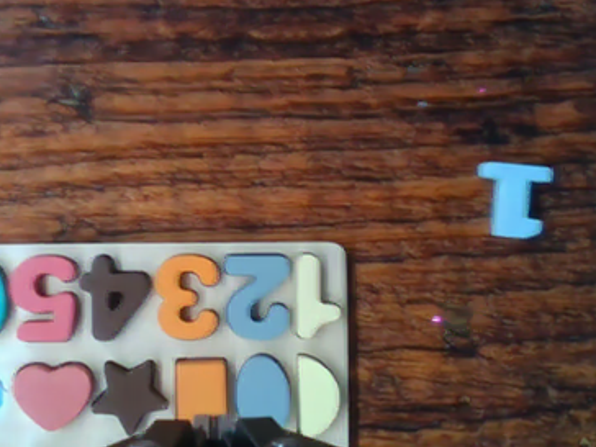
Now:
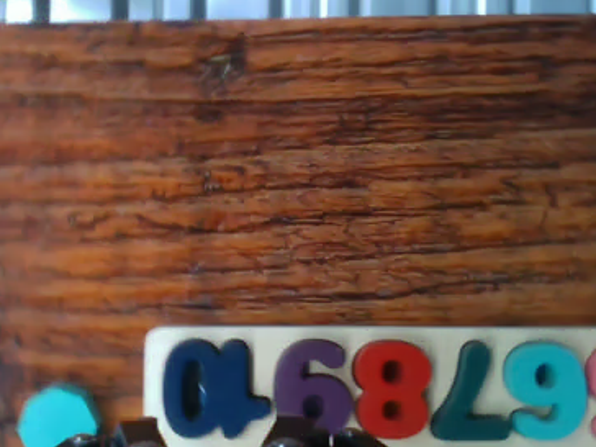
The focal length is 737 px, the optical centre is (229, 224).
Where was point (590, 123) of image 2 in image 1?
[27, 62]
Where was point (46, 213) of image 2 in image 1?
out of view
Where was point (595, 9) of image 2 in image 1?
out of view
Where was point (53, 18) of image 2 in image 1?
out of view
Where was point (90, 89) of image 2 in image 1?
out of view
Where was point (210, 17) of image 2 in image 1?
out of view
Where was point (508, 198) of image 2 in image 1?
out of view
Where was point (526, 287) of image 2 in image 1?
out of view
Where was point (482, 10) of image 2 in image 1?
out of view
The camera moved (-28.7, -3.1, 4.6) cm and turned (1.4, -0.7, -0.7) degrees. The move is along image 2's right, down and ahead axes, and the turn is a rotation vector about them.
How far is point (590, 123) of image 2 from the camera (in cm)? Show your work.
Same point in image 1: (27, 62)
Lens distortion: small
With the camera's turn undone = (27, 62) rotated by (-1.4, 0.7, 0.7) degrees = (40, 79)
Disparity in x = 40 - 590 = -550 px
Pixels from centre = 40 - 229 = -189 px
Depth = (focal length × move right - pixels from centre × move ahead) / disparity = (737 × (-28.7) - (-189) × 4.6) / (-550) = (-21151.9 - (-869.4)) / (-550) = -20282.5 / (-550) = 36.9 cm
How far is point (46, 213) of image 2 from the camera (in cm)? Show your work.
Same point in image 1: out of view, so can't triangulate
Depth by eye ≈ 37.2 cm
